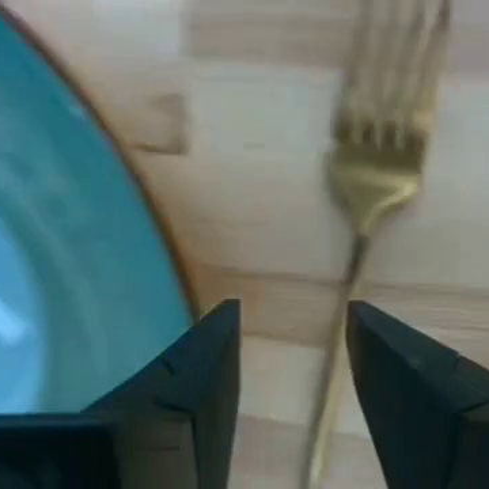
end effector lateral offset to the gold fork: Right: 1.9 centimeters
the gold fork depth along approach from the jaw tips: 1.7 centimeters
